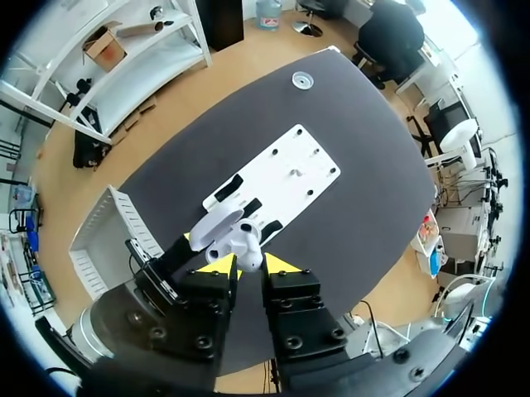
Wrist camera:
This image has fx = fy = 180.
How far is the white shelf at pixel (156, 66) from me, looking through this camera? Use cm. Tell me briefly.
About 104.0 cm from the camera.
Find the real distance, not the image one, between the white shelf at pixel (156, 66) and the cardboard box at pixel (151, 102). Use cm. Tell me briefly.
Just about 35.7 cm.
